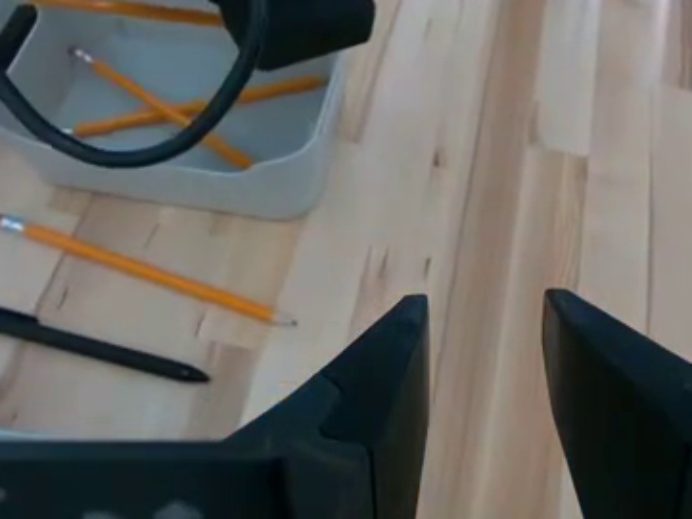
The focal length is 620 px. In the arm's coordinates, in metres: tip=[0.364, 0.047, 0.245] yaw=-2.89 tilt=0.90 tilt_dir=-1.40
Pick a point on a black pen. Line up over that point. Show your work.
Black pen: at (4, 320)
Spot straight below the gripper: (401, 497)
Error right in the picture: about -0.219 m
Error up in the picture: about 0.083 m
Picture right, in the arm's axes = (cos(yaw), sin(yaw)) = (cos(-2.89), sin(-2.89)) = (-0.969, -0.249)
Picture up, in the arm's axes = (-sin(yaw), cos(yaw)) = (0.249, -0.969)
Move = error right * picture right + error up * picture up = -0.219 * (-0.969, -0.249) + 0.083 * (0.249, -0.969) = (0.233, -0.026) m
New position = tip + move = (0.364, 0.047) + (0.233, -0.026) = (0.597, 0.021) m
Length of the move = sqrt(0.233^2 + (-0.026)^2) = 0.234 m
Lined up before the move (within 0.02 m)? 0.234 >= 0.02, so no
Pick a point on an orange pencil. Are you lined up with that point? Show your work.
Orange pencil: at (94, 4)
Spot straight below the gripper: (401, 497)
Error right in the picture: about -0.189 m
Error up in the picture: about 0.250 m
Picture right, in the arm's axes = (cos(yaw), sin(yaw)) = (cos(-2.89), sin(-2.89)) = (-0.969, -0.249)
Picture up, in the arm's axes = (-sin(yaw), cos(yaw)) = (0.249, -0.969)
Move = error right * picture right + error up * picture up = -0.189 * (-0.969, -0.249) + 0.250 * (0.249, -0.969) = (0.245, -0.195) m
New position = tip + move = (0.364, 0.047) + (0.245, -0.195) = (0.609, -0.148) m
Length of the move = sqrt(0.245^2 + (-0.195)^2) = 0.313 m
Lined up (within 0.02 m)? 0.313 >= 0.02, so no
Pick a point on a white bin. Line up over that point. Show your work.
White bin: at (175, 58)
Spot straight below the gripper: (401, 497)
Error right in the picture: about -0.165 m
Error up in the picture: about 0.277 m
Picture right, in the arm's axes = (cos(yaw), sin(yaw)) = (cos(-2.89), sin(-2.89)) = (-0.969, -0.249)
Picture up, in the arm's axes = (-sin(yaw), cos(yaw)) = (0.249, -0.969)
Move = error right * picture right + error up * picture up = -0.165 * (-0.969, -0.249) + 0.277 * (0.249, -0.969) = (0.229, -0.227) m
New position = tip + move = (0.364, 0.047) + (0.229, -0.227) = (0.593, -0.180) m
Length of the move = sqrt(0.229^2 + (-0.227)^2) = 0.322 m
Lined up before the move (within 0.02 m)? 0.322 >= 0.02, so no
